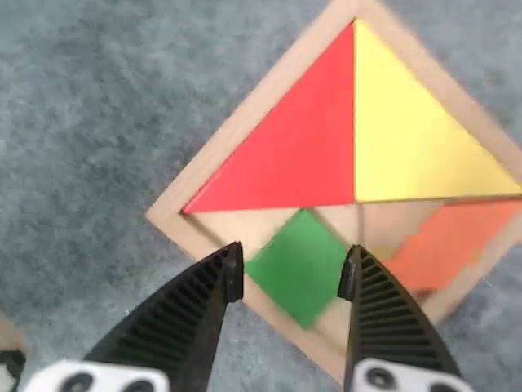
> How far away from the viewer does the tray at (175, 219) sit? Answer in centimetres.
Roughly 14.9 cm.
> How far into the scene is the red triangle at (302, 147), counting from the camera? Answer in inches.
Around 5.7 in.
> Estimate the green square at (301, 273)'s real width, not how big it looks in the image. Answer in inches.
Best guess: 1.5 in.
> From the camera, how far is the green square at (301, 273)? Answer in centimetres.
The depth is 15.3 cm.
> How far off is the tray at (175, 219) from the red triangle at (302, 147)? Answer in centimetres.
I get 5.8 cm.
